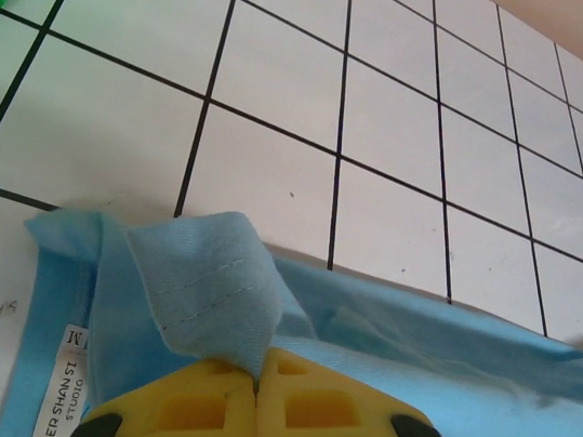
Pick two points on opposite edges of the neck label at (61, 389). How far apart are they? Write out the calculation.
Physical size ≈ 1.6 cm
Endpoints: (48, 385), (85, 396)
Size in the image = √((85 − 48)² + (396 − 385)²) = 39 px
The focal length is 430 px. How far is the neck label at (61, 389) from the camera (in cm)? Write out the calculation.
Distance = focal length × physical size / size in the image = 430 × 1.6 / 39 = 17.6 cm
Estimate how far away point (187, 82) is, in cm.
26.7
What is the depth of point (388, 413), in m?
0.06
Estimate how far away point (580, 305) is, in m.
0.36
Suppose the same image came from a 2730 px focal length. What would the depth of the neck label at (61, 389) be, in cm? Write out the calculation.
Distance = focal length × physical size / size in the image = 2730 × 1.6 / 39 = 112.0 cm
